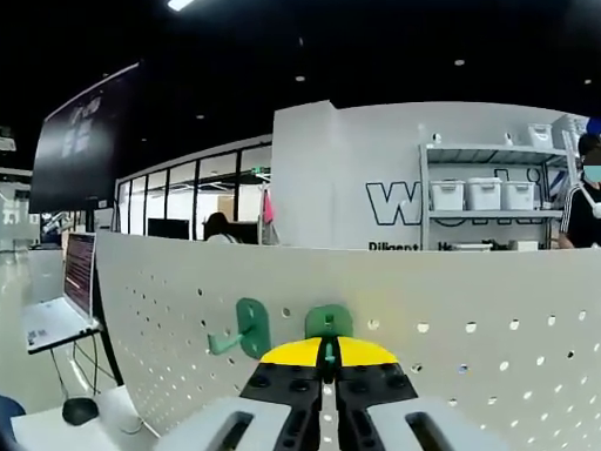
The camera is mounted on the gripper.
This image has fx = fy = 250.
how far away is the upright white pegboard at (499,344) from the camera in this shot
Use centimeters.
8.7 cm

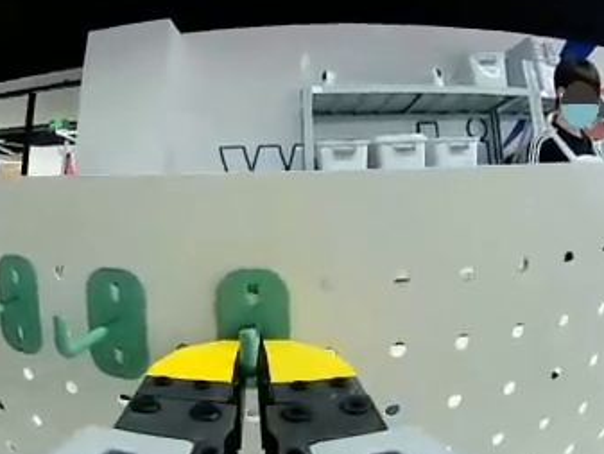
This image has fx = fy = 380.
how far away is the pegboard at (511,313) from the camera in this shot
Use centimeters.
13.2 cm

